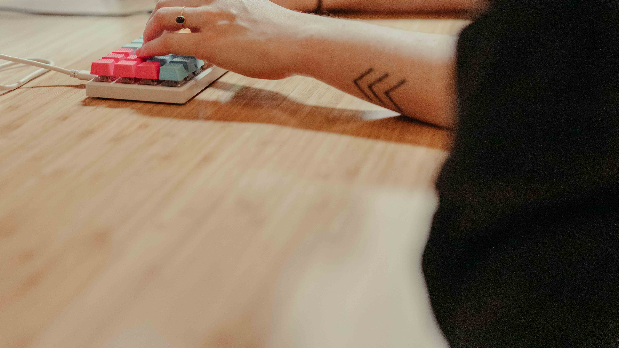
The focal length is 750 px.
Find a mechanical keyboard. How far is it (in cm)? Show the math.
Pixel: (149, 76)
Edges: (91, 72), (224, 73)
Apparent size = √((224 − 91)² + (73 − 72)²) = 133 px
Physical size ≈ 11.7 cm
Depth = focal length × physical size ÷ apparent size = 750 × 11.7 ÷ 133 = 66.0 cm
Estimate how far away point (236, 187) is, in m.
0.522
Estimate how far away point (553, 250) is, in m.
0.403
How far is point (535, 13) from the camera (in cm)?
36.8
